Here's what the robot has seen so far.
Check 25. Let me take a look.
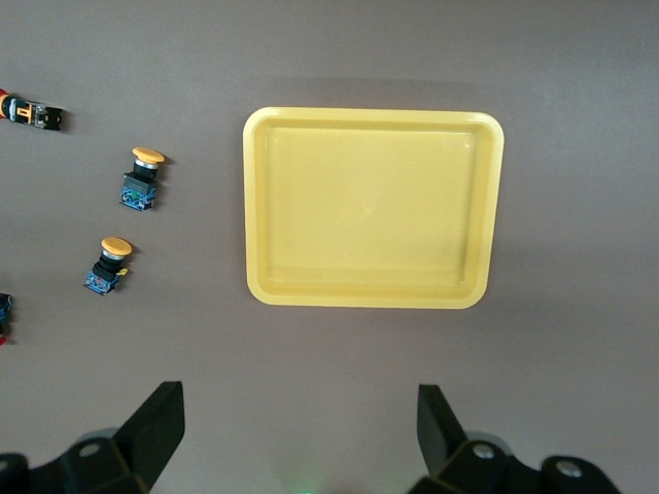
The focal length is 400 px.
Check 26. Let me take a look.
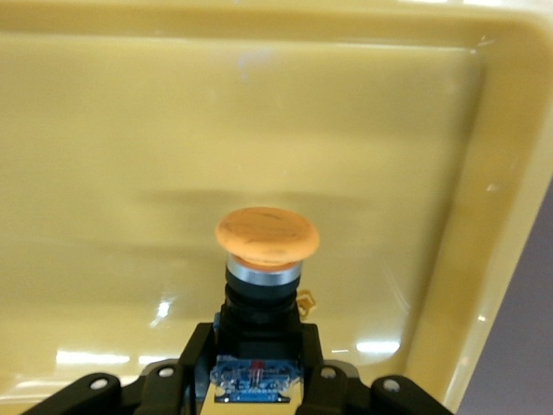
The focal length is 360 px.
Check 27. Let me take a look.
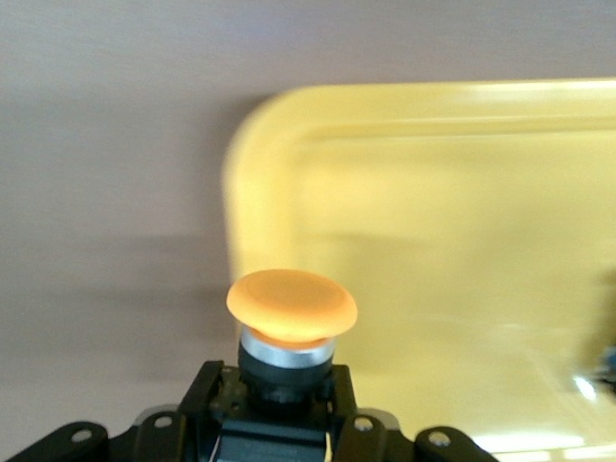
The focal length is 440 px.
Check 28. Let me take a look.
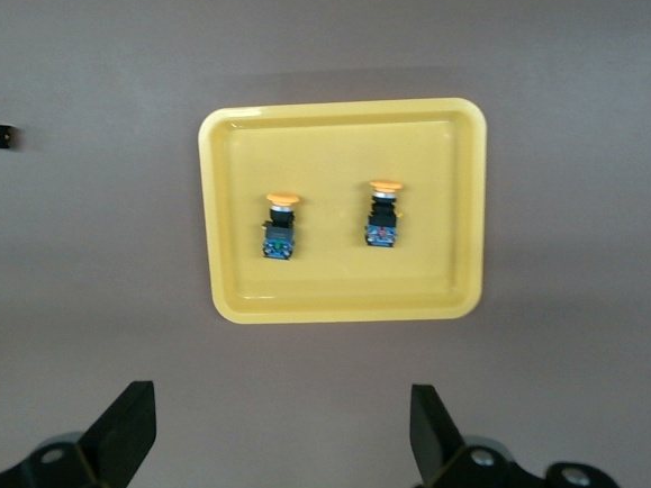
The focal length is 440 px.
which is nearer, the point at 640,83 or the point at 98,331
the point at 640,83
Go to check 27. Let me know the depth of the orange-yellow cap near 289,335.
12.6 cm
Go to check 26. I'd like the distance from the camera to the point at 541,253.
20.2 cm
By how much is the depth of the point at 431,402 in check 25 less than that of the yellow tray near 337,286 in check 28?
43.7 cm
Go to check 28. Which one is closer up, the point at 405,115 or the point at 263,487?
the point at 405,115
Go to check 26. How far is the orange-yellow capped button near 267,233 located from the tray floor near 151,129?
7.3 cm
